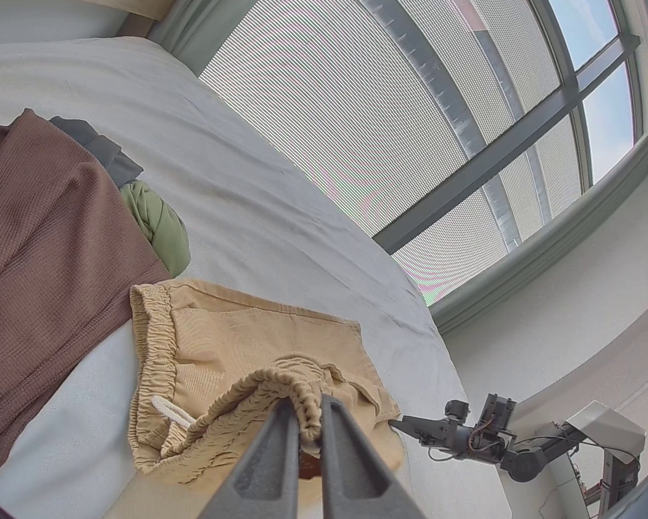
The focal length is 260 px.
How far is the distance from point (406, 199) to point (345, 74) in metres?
0.796

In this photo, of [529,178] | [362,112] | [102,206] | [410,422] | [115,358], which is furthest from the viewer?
[529,178]

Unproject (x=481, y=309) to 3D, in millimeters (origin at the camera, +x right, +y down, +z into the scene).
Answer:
(1257, 393, 1885)

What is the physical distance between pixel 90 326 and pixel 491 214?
6.230 ft

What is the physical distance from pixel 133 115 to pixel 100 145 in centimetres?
23.2

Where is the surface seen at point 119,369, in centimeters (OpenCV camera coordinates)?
(-15.6, 8.5, 15.5)

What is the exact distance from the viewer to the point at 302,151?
4.093 feet

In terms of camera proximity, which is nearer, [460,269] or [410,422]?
[410,422]

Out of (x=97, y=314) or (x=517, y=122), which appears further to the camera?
(x=517, y=122)

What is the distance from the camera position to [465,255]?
1710 mm

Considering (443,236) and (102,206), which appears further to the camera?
(443,236)

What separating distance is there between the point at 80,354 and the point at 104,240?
103 millimetres

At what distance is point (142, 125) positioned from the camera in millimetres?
388

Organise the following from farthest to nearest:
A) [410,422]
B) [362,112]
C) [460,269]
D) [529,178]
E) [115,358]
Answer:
[460,269]
[529,178]
[362,112]
[410,422]
[115,358]

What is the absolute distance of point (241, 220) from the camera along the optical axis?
0.481 metres

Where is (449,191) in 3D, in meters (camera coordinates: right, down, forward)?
(0.743, -0.396, 1.439)

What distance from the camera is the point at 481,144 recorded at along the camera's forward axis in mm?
1357

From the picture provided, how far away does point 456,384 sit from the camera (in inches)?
41.29

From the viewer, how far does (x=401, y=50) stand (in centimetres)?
99.4

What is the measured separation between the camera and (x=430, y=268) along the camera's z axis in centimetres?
174.1

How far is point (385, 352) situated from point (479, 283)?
1477 millimetres

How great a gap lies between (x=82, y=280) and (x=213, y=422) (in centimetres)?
16.3

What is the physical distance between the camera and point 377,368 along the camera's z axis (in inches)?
21.95
